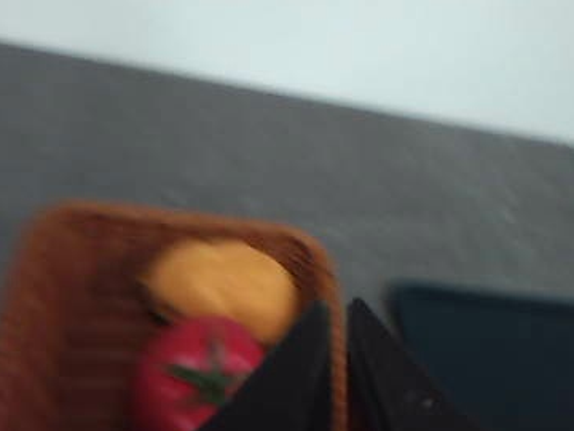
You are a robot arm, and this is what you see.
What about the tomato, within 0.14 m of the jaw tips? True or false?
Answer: False
